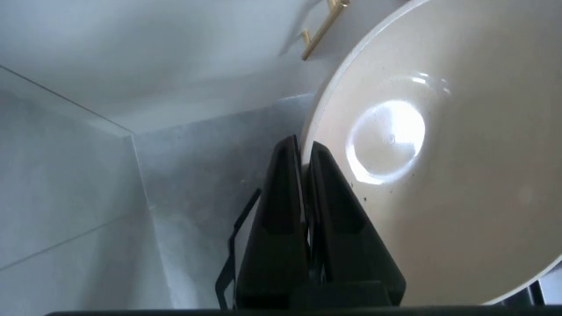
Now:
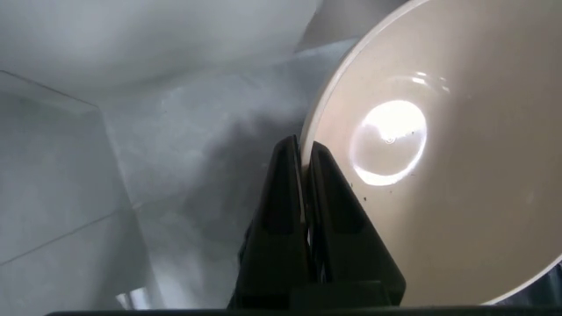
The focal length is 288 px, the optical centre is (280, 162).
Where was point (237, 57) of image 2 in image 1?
[236, 107]
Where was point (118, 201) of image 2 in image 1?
[140, 203]
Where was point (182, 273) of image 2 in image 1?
[183, 262]
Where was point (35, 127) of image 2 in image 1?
[101, 148]
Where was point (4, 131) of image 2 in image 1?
[90, 151]
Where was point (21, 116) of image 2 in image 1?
[96, 141]
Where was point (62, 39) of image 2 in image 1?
[147, 106]
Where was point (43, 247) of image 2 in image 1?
[104, 227]
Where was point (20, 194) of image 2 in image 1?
[95, 191]
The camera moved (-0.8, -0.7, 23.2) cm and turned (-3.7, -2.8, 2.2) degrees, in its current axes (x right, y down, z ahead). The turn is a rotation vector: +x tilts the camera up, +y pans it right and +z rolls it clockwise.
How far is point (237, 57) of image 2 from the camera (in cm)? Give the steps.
In image 1: (236, 107)
Lens distortion: small
Without the rotation = (236, 107) rotated by (3.7, 2.8, -2.2) degrees = (247, 89)
Shift in y = 89 − 57 = 32 px
Pixels from centre = 89 − 162 = -73 px
Depth = (focal length × move down − pixels from centre × move ahead) / shift = (288 × (-0.7) − (-73) × 23.2) / 32 = (-201.6 − (-1693.6)) / 32 = 1492 / 32 = 46.6 cm
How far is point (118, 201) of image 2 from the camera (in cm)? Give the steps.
In image 1: (140, 203)
Lens distortion: small
Without the rotation = (140, 203) rotated by (3.7, 2.8, -2.2) degrees = (159, 188)
Shift in x = 159 − 118 = 41 px
Pixels from centre = 159 − 280 = -121 px
Depth = (focal length × move right − pixels from centre × move ahead) / shift = (288 × (-0.8) − (-121) × 23.2) / 41 = (-230.4 − (-2807.2)) / 41 = 2576.8 / 41 = 62.8 cm
